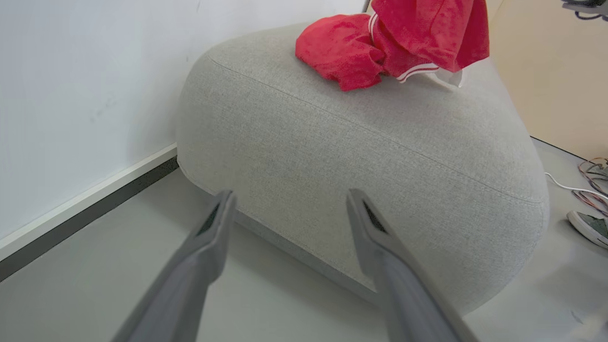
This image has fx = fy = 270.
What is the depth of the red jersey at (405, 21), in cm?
32.3
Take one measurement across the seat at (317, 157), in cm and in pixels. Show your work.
Real size ≈ 52.8 cm
Edge pixels: (177, 129), (549, 204)
Apparent size = √((549 − 177)² + (204 − 129)²) = 379 px
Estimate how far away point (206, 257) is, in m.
0.080
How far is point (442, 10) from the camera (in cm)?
28.6
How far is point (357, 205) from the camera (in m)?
0.097
